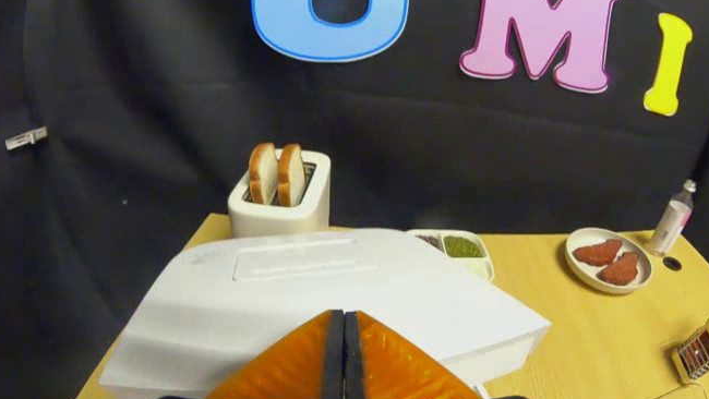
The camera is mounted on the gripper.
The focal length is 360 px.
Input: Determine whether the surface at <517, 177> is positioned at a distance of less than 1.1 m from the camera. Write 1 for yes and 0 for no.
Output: 1
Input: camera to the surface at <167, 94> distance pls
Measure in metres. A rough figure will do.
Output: About 0.56 m
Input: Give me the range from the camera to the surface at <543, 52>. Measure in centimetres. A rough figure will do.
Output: About 54 cm
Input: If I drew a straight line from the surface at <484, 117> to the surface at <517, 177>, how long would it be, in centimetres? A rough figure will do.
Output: About 17 cm
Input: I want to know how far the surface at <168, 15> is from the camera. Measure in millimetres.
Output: About 482 mm
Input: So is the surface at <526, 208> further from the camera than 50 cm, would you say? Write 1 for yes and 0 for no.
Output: 1
